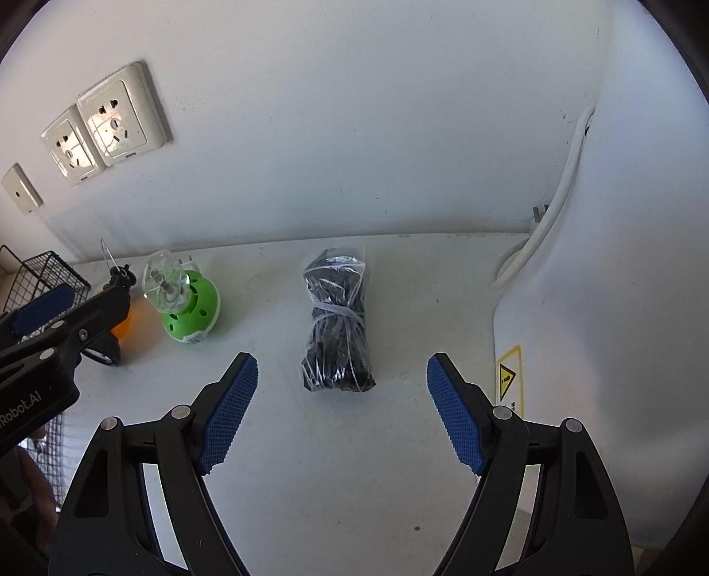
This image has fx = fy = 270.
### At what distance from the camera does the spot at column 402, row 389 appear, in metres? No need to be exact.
0.20

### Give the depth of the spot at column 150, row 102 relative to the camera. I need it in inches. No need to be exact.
5

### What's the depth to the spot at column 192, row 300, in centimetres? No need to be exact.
21

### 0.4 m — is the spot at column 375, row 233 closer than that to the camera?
Yep

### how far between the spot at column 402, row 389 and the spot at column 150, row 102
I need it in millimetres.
301

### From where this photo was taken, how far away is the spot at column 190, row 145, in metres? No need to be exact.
0.18

